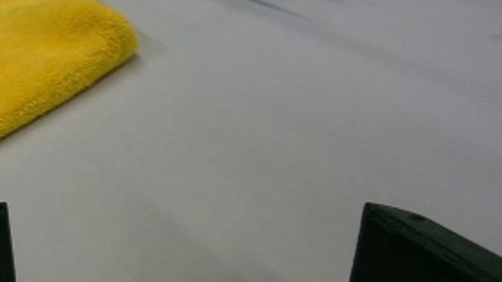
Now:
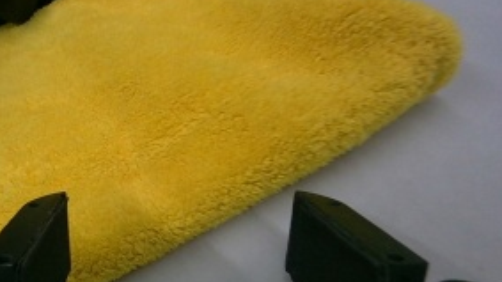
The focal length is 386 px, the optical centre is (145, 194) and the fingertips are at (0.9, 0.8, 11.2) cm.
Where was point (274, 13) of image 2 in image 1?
[45, 17]
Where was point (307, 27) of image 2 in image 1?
[61, 24]
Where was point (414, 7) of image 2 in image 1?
[103, 10]
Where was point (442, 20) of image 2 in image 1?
[116, 15]
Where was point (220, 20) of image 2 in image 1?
[20, 25]
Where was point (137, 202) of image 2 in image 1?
out of view
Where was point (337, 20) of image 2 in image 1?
[72, 18]
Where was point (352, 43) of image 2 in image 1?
[81, 30]
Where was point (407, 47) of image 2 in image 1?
[103, 30]
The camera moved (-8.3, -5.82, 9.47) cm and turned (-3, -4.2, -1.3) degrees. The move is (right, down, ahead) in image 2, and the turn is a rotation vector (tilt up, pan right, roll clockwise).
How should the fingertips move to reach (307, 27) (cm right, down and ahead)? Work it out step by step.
In image 1: (61, 24)
Lens distortion: small
With the camera's turn undone = (61, 24) rotated by (3, 4.2, 1.3) degrees = (93, 0)
Disparity in x = 93 - 307 = -214 px
Pixels from centre = 93 - 145 = -52 px
Depth = (focal length * move right - pixels from centre * move ahead) / disparity = (386 * (-8.3) - (-52) * 9.47) / (-214) = (-3203.8 - (-492.44)) / (-214) = -2711.36 / (-214) = 12.7 cm
Right of the camera = (x - centre x) * depth / focal length = (307 - 145) * 12.7 / 386 = 5.3 cm
Down from the camera = (y - centre y) * depth / focal length = (27 - 194) * 12.7 / 386 = -5.5 cm
From the fingertips = (right, down, depth) - fingertips = (5.3, -5.5, 12.7) - (0.9, 0.8, 11.2) = (4.4, -6.3, 1.5) cm
If I closed now, would that point be between the fingertips? no
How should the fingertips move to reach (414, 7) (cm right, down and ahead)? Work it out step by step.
In image 1: (103, 10)
Lens distortion: small
With the camera's turn undone = (103, 10) rotated by (3, 4.2, 1.3) degrees = (135, -15)
Disparity in x = 135 - 414 = -279 px
Pixels from centre = 135 - 145 = -10 px
Depth = (focal length * move right - pixels from centre * move ahead) / disparity = (386 * (-8.3) - (-10) * 9.47) / (-279) = (-3203.8 - (-94.7)) / (-279) = -3109.1 / (-279) = 11.1 cm
Right of the camera = (x - centre x) * depth / focal length = (414 - 145) * 11.1 / 386 = 7.7 cm
Down from the camera = (y - centre y) * depth / focal length = (7 - 194) * 11.1 / 386 = -5.4 cm
From the fingertips = (right, down, depth) - fingertips = (7.7, -5.4, 11.1) - (0.9, 0.8, 11.2) = (6.8, -6.2, -0.1) cm
If I closed now, would that point be between the fingertips? no
